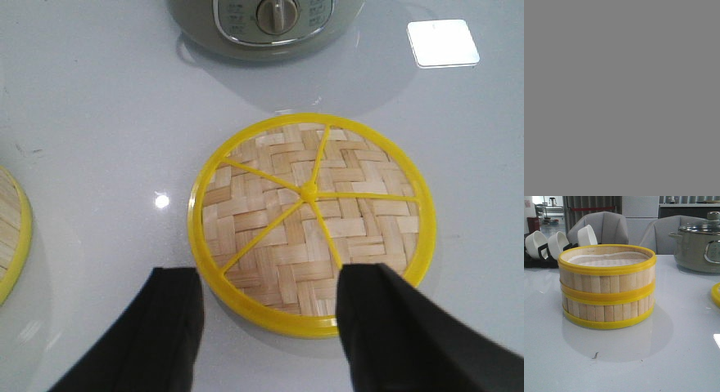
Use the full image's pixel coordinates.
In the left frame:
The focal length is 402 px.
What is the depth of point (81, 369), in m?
0.07
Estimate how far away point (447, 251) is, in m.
0.36
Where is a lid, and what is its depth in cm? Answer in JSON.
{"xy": [311, 219], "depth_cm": 34.1}
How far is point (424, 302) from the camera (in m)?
0.09
